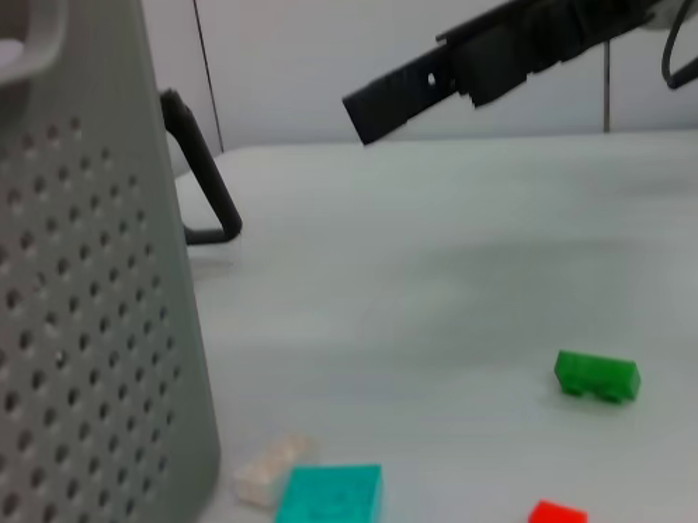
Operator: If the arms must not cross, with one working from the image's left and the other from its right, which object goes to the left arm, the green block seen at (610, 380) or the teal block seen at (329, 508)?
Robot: The teal block.
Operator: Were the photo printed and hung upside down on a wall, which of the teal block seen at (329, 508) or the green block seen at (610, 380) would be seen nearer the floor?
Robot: The green block.
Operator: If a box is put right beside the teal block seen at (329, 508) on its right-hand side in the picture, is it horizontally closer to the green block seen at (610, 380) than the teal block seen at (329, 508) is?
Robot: Yes.
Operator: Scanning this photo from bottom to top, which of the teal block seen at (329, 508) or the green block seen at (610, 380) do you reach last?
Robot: The green block.
